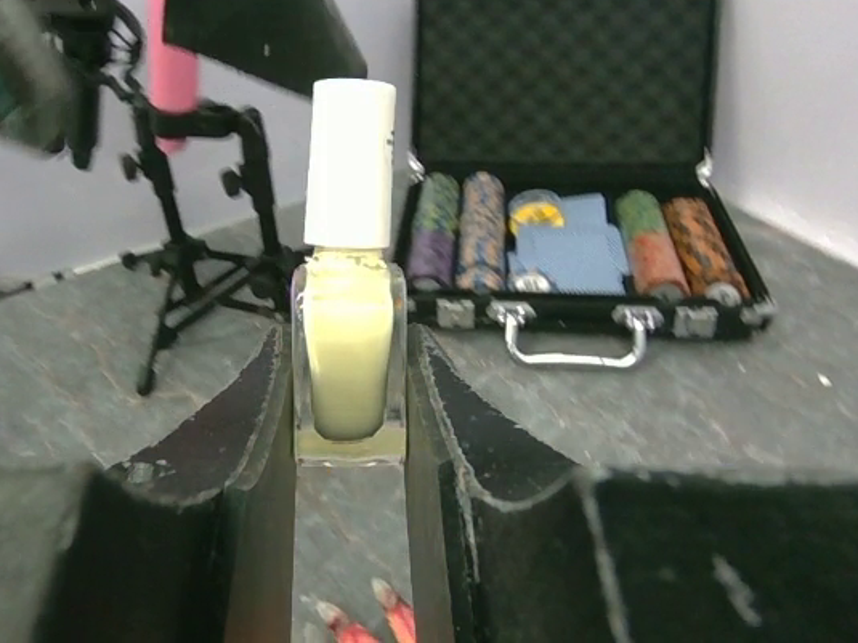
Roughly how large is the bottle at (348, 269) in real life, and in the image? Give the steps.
True size ≈ 6.8 cm
Edges: (348, 79), (348, 462)
Apparent size = 462 - 79 = 383 px
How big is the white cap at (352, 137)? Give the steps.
True size ≈ 3.0 cm
Edges: (347, 247), (356, 78)
Apparent size = sqrt((356 - 347)^2 + (247 - 78)^2) = 169 px
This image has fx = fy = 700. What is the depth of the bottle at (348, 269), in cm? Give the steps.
Distance = focal length * true size / apparent size = 700 * 6.8 / 383 = 12.4 cm
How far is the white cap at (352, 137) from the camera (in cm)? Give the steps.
Distance = focal length * true size / apparent size = 700 * 3.0 / 169 = 12.4 cm
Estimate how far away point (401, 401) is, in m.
0.121
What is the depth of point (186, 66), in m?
0.455
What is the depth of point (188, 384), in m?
0.545
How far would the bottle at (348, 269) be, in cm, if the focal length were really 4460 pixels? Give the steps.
Distance = focal length * true size / apparent size = 4460 * 6.8 / 383 = 79.2 cm
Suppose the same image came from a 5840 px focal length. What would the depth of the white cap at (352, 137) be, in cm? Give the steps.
Distance = focal length * true size / apparent size = 5840 * 3.0 / 169 = 103.7 cm
